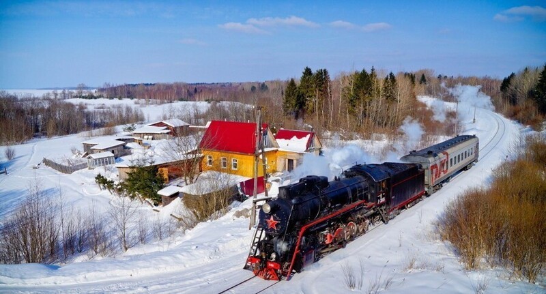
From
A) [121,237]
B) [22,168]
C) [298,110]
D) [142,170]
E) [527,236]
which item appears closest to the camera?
[527,236]

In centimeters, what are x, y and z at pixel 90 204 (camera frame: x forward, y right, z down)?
(3275, -1724, 548)

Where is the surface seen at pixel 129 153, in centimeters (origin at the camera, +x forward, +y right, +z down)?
(5412, -2242, 96)

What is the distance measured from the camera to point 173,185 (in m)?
31.5

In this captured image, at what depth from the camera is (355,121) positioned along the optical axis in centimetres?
5694

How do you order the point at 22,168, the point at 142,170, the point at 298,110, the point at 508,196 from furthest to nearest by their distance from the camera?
the point at 298,110, the point at 22,168, the point at 142,170, the point at 508,196

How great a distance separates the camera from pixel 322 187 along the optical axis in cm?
1407

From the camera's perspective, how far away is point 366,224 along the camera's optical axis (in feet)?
52.2

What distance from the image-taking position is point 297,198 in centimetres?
1257

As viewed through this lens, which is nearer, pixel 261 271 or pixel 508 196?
pixel 261 271

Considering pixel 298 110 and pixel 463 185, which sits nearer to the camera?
pixel 463 185

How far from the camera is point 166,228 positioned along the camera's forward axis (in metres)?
23.4

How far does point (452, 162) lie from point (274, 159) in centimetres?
1592

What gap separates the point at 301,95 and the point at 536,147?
138 feet

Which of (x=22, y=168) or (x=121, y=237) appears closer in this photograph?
(x=121, y=237)

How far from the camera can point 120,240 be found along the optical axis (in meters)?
21.2

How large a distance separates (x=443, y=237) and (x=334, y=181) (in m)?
5.13

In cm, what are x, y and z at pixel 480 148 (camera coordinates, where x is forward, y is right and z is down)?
(4166, 2488, 16)

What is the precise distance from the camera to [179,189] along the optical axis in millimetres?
28672

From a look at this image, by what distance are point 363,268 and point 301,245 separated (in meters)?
2.47

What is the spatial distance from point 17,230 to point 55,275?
9299 mm

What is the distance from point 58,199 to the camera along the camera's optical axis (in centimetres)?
3456

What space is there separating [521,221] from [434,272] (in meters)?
3.42
